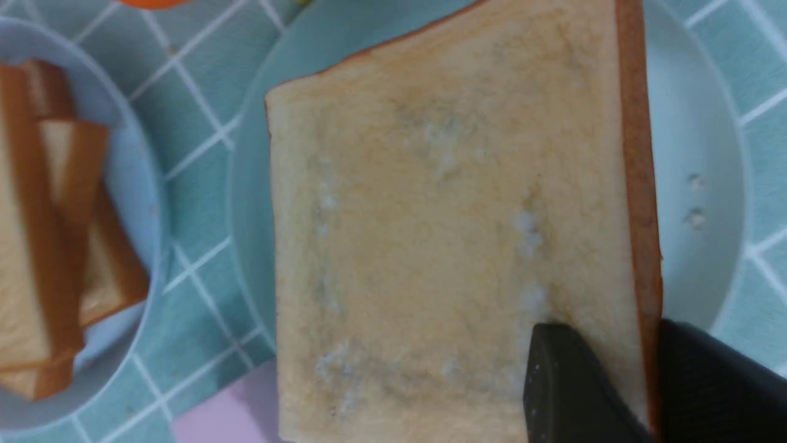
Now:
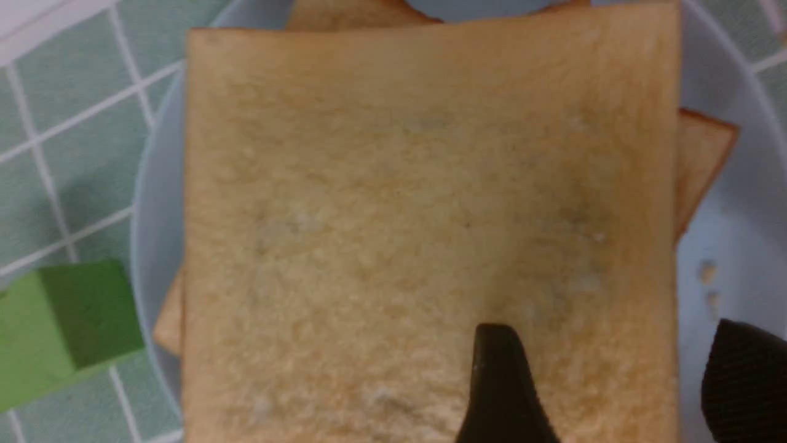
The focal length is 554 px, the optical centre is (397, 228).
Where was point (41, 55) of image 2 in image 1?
out of view
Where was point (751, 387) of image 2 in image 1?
on the gripper
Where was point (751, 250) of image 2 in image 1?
[194, 197]
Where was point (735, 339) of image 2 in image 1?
on the gripper
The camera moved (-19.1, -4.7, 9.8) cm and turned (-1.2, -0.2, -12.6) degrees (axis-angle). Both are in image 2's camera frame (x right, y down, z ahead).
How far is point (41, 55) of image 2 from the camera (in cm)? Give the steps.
Same point in image 1: out of view, so can't triangulate
Depth ≈ 22.8 cm
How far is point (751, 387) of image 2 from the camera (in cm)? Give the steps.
Same point in image 1: it moves with the camera, so can't triangulate
Depth ≈ 10.4 cm
